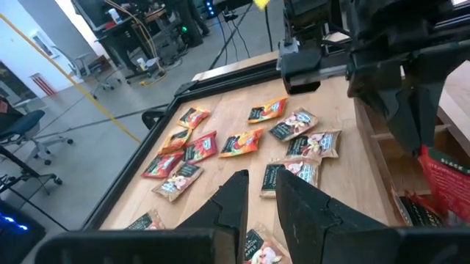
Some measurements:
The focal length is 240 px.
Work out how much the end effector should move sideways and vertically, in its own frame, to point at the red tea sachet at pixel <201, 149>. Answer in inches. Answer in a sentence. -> Aligning the claw with the red tea sachet at pixel <201, 149> in the gripper's frame takes 3.0 in to the left and 4.8 in down.
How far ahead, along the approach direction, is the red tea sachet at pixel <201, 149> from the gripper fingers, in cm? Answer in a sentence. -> The forward distance from the fingertips along the tool axis to the red tea sachet at pixel <201, 149> is 31.1 cm.
